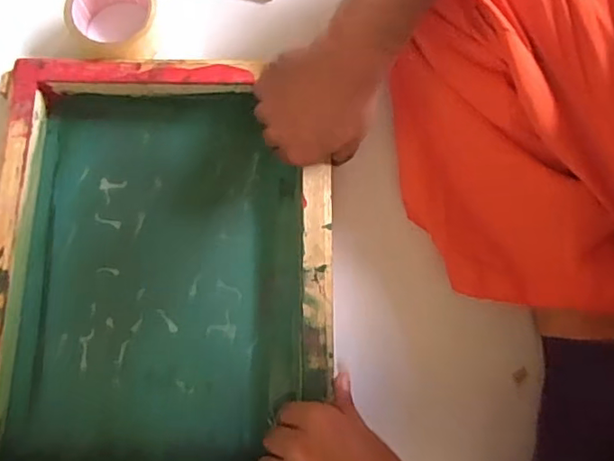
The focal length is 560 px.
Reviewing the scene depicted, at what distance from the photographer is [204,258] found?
20.58 inches

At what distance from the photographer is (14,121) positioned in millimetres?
494

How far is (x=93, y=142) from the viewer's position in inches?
21.03

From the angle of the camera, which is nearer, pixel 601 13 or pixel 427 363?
pixel 601 13

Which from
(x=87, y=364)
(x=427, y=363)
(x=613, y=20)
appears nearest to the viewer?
(x=613, y=20)

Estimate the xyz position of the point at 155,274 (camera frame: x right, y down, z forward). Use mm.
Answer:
(-142, 41, 515)

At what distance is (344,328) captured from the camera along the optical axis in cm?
55.4

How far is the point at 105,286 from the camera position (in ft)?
1.66

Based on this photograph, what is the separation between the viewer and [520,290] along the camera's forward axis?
499 mm

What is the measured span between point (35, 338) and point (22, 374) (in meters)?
0.03

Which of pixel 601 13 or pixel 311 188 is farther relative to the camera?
pixel 311 188

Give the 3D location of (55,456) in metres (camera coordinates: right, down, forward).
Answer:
(-0.214, 0.191, 0.470)

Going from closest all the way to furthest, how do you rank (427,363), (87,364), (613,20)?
1. (613,20)
2. (87,364)
3. (427,363)

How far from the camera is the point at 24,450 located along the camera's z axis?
0.47 metres

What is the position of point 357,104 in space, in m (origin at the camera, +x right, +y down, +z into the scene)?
(0.038, -0.099, 0.439)

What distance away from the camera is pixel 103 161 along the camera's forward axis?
1.747ft

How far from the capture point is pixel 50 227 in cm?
51.3

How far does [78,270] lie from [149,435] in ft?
0.52

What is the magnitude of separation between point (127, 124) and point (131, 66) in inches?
2.29

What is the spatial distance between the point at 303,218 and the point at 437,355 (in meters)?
0.18

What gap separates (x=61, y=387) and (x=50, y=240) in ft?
0.44

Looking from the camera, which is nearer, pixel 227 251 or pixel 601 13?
pixel 601 13

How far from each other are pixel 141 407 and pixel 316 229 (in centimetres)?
21.9
